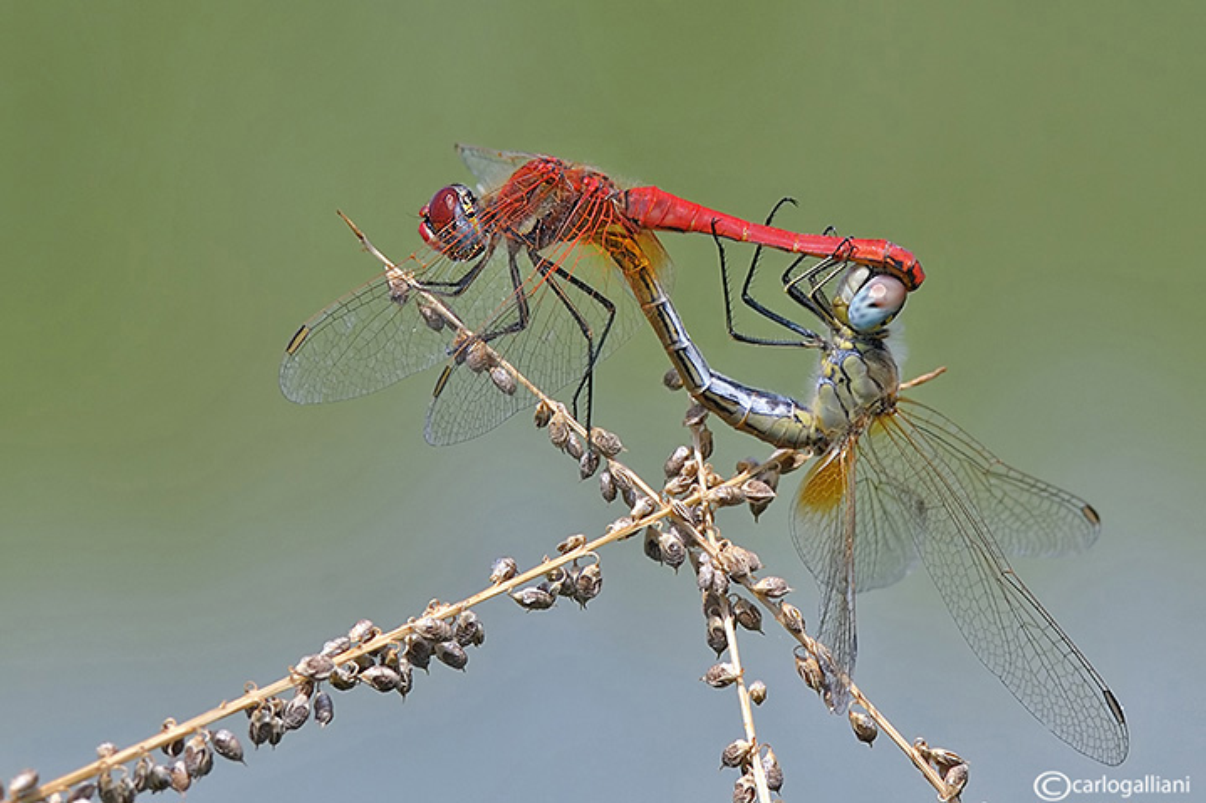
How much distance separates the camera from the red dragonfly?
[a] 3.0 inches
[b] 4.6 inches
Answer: b
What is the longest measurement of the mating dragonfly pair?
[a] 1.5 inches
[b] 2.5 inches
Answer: b
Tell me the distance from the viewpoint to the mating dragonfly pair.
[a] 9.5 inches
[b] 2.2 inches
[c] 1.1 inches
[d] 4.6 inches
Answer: d
